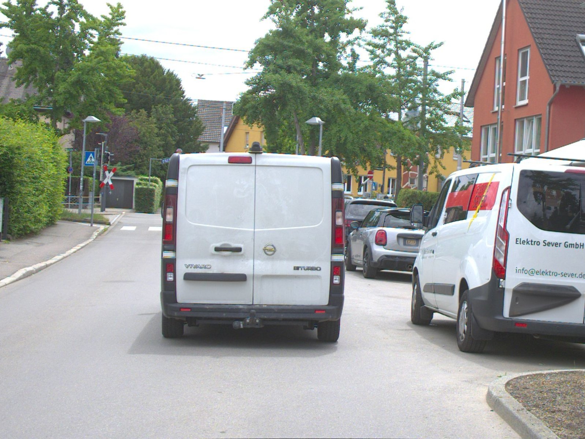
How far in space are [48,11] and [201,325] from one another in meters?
45.1

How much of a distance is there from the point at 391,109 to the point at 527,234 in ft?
145

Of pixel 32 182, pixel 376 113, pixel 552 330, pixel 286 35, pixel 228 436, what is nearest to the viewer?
pixel 228 436

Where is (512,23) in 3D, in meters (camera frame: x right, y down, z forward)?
(8.59, -7.60, 48.89)

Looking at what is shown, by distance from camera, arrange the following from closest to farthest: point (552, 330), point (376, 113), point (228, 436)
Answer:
point (228, 436) → point (552, 330) → point (376, 113)

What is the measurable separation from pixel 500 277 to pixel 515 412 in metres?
3.86

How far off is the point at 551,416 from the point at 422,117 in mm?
55354

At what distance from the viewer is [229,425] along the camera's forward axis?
319 inches

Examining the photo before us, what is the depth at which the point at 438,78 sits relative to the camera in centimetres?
6180

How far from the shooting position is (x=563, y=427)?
25.9 feet

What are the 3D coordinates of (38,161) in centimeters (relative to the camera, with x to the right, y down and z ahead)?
(-695, -157, 3435)

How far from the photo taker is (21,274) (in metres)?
21.9

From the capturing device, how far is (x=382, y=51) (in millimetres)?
61966

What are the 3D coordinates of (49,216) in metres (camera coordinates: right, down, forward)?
(-7.16, -0.10, 36.94)

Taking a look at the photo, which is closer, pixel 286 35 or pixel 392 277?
pixel 392 277

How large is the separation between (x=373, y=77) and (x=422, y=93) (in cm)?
1006

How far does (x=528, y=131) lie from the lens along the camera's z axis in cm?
4673

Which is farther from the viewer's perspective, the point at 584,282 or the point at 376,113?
the point at 376,113

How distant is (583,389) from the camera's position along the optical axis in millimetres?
9746

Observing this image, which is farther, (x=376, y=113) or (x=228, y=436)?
(x=376, y=113)

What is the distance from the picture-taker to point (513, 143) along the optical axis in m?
47.7

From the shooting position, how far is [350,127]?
174 ft

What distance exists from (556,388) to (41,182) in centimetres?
2699
